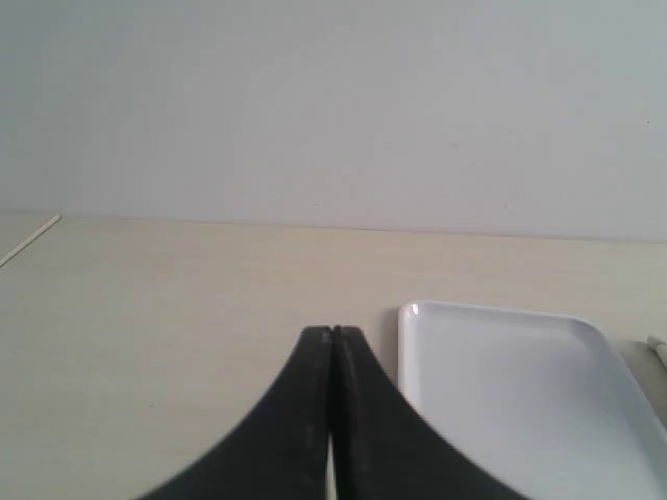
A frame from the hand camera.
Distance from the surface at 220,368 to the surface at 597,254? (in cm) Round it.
49 cm
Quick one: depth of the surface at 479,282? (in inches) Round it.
23 in
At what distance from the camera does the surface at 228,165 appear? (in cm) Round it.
66 cm
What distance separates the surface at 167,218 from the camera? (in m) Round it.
0.70 m
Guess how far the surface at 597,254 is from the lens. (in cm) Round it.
66 cm
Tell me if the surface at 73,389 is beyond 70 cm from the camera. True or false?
false
